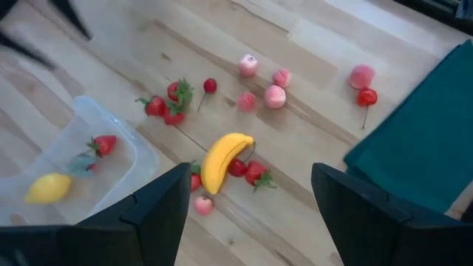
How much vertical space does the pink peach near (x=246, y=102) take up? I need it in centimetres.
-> 2.1 cm
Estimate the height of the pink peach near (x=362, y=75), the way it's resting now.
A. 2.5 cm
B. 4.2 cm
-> A
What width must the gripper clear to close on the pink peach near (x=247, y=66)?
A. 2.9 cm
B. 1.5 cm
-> A
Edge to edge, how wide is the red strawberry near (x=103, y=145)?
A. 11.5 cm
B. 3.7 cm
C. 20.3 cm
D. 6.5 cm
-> B
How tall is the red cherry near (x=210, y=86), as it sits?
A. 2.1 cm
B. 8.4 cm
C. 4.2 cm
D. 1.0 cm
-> A
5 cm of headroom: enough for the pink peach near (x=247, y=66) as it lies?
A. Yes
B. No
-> A
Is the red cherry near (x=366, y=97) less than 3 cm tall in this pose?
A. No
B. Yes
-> B
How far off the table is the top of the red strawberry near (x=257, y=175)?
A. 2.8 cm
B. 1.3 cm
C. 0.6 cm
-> A
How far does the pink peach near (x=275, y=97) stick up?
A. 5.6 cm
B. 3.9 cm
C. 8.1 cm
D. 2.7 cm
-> D
